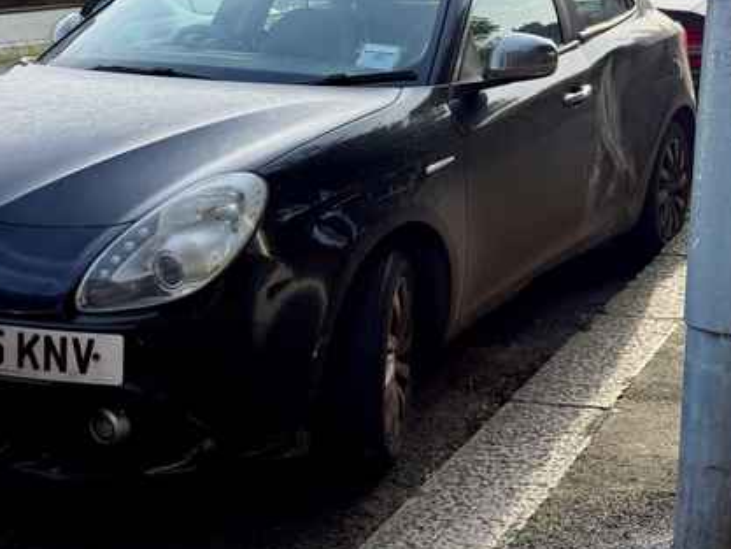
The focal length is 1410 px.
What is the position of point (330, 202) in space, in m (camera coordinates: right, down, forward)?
(-0.09, -0.19, 3.76)

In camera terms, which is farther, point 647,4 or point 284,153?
point 647,4

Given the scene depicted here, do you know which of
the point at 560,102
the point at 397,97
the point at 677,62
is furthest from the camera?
the point at 677,62

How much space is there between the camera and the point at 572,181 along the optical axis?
17.8 feet

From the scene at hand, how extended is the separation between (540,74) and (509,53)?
0.52 ft

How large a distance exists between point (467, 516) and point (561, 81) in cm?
207

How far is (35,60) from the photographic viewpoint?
199 inches

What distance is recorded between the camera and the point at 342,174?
3832mm

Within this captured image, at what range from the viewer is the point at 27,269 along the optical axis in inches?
136

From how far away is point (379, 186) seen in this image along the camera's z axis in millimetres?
3953

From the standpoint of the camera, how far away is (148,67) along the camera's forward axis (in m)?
4.71

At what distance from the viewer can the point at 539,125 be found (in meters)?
5.08

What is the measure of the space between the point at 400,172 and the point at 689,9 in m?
6.87

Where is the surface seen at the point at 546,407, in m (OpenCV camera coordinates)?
(0.60, 0.44, 4.75)

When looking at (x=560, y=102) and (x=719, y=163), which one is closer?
(x=719, y=163)

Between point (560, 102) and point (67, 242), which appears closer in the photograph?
point (67, 242)

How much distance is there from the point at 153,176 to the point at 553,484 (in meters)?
1.45

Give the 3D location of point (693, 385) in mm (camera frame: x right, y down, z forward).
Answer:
(778, 260, 3395)

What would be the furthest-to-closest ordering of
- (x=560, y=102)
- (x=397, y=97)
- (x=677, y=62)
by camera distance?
1. (x=677, y=62)
2. (x=560, y=102)
3. (x=397, y=97)

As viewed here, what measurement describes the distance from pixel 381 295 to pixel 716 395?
3.26ft

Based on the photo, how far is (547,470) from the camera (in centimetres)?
419

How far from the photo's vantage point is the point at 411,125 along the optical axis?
4215 millimetres

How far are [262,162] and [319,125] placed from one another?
34 centimetres
